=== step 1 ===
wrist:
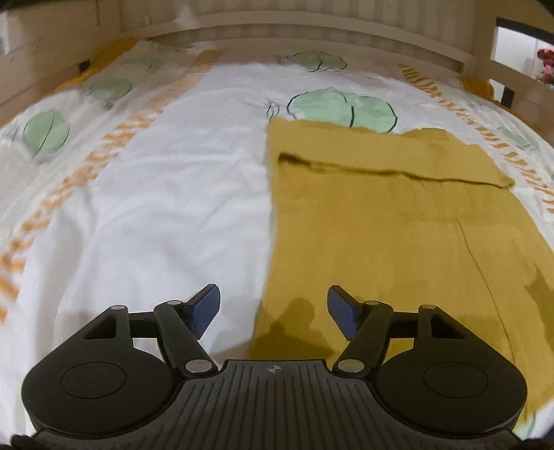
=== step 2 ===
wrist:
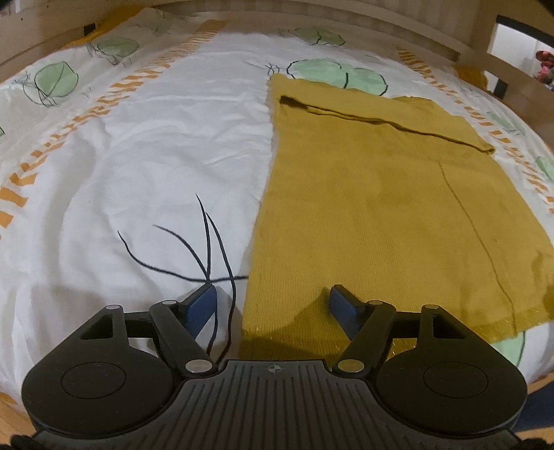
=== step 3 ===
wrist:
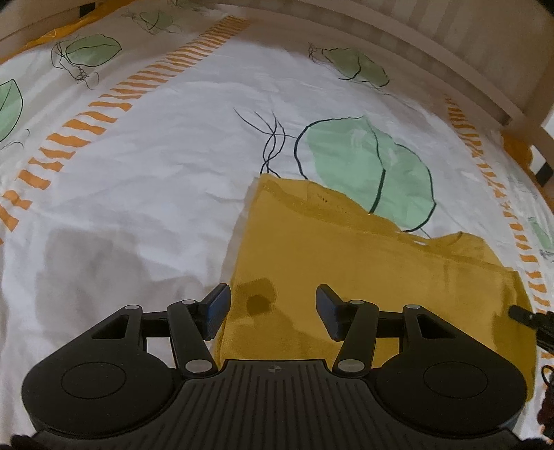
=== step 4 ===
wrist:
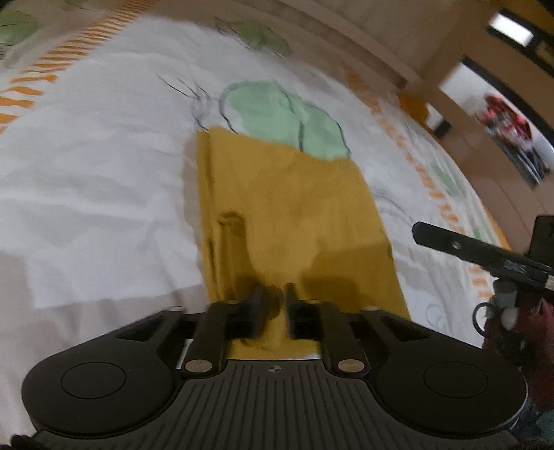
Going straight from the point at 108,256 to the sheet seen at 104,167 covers 9.0 cm.
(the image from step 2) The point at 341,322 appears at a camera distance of 11.4 cm.
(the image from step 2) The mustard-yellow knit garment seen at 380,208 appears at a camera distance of 19.2 cm.
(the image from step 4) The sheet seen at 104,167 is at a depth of 18.5 cm.
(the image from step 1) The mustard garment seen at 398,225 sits 22.0 cm from the camera.
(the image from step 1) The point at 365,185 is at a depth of 26.4 cm.
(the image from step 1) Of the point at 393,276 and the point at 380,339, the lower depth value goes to the point at 380,339.
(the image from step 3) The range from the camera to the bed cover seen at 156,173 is 24.9 cm.
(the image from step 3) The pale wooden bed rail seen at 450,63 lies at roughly 66.0 cm from the camera.
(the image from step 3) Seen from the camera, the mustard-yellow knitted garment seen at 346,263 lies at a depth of 22.7 cm.
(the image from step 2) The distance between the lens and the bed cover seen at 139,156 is 21.4 cm.
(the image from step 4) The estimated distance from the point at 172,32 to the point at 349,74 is 65.8 cm.
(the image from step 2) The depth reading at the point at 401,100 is 40.5 cm.
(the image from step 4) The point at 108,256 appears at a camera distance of 14.8 cm.
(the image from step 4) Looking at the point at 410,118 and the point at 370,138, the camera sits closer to the point at 370,138.
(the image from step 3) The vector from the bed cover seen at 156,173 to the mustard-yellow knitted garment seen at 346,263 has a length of 21.2 cm.
